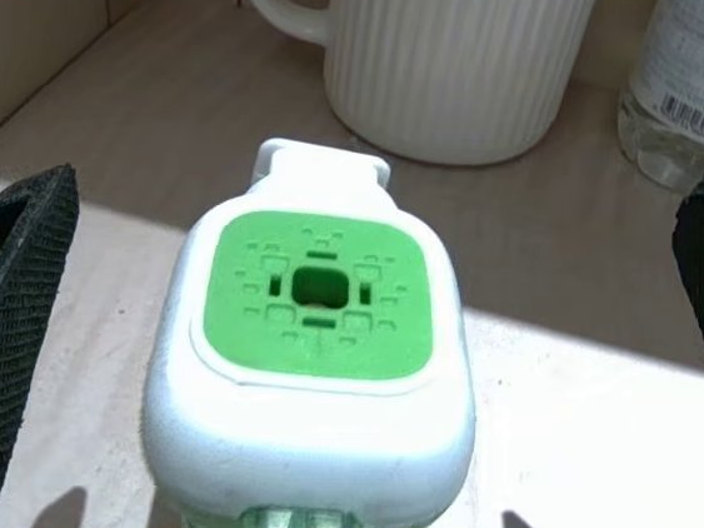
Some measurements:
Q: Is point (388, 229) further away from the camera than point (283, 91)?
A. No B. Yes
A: A
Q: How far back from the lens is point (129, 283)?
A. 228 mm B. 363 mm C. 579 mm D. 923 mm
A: A
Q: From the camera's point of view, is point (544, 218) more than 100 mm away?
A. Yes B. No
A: A
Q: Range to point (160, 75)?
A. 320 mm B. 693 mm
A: A
